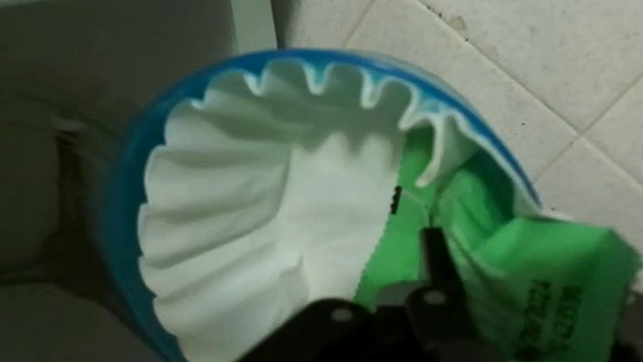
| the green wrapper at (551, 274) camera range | 0.124 m |
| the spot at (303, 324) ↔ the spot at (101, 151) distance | 0.230 m |
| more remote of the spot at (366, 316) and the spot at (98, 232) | the spot at (98, 232) |
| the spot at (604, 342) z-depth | 0.112 m |
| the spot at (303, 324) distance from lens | 0.117 m |
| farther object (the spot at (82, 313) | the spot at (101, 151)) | the spot at (82, 313) |
